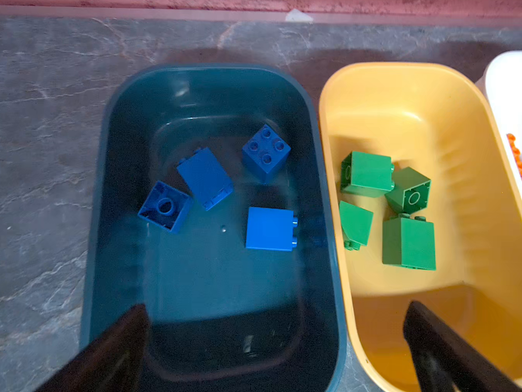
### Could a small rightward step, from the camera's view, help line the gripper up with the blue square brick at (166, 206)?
no

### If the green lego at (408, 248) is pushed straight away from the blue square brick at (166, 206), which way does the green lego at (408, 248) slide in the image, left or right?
right

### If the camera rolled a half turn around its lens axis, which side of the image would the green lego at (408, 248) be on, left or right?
left

